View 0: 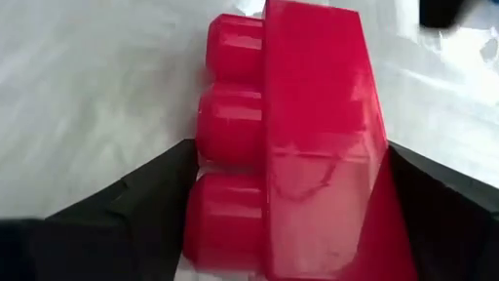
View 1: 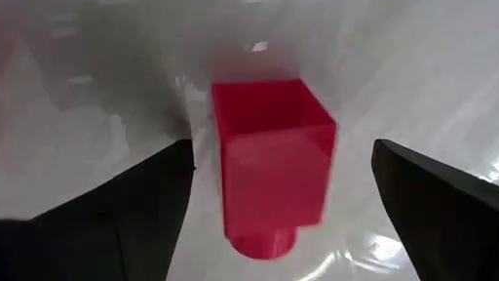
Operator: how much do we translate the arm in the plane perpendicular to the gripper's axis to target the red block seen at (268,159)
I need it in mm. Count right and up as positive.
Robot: -6, +11
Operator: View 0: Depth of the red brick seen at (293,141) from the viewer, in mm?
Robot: 92
